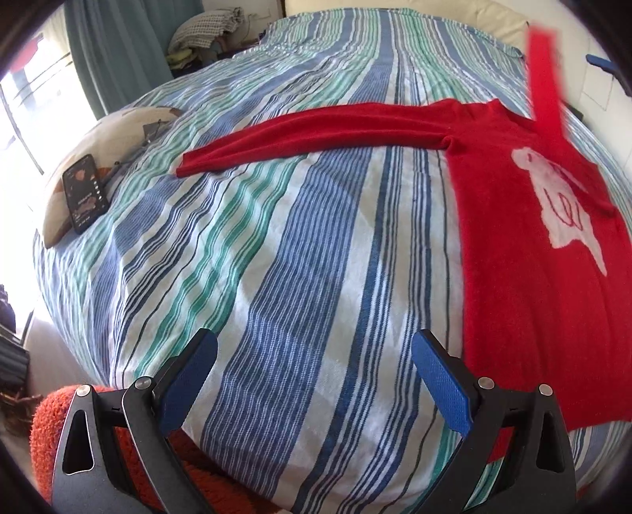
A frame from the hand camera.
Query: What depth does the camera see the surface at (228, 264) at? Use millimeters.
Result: Approx. 176 millimeters.
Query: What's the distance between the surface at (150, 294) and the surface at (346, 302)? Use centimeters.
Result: Approx. 15.6 centimeters.
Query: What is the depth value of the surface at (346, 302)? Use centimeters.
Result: Approx. 15.2 centimeters.
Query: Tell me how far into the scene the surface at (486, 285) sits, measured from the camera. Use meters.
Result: Approx. 0.140 meters.
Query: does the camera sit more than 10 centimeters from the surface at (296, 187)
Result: Yes.
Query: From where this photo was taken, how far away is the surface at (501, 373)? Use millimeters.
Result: Approx. 109 millimeters.
